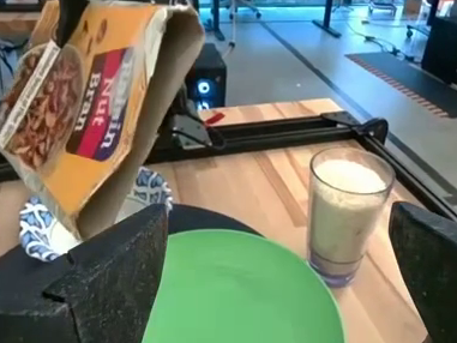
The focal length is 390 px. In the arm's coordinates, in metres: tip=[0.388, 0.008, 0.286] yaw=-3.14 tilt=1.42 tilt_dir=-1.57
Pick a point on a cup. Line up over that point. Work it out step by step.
Cup: pixel (353, 176)
Where the gripper would land: below the picture
Offset right in the picture ≈ 0.092 m
Offset up in the picture ≈ 0.261 m
Picture right, in the arm's axes = (cos(yaw), sin(yaw)) = (cos(-3.14), sin(-3.14)) = (-1.000, -0.002)
Picture up, in the arm's axes = (-sin(yaw), cos(yaw)) = (0.002, -1.000)
Move = offset right × picture right + offset up × picture up = 0.092 × (-1.000, -0.002) + 0.261 × (0.002, -1.000) = (-0.091, -0.261) m
Goal = tip + move = (0.388, 0.008) + (-0.091, -0.261) = (0.297, -0.253) m
Length of the move = √((-0.091)² + (-0.261)²) = 0.276 m
Lined up before the move (within 0.02 m)? 0.276 ≥ 0.02, so no
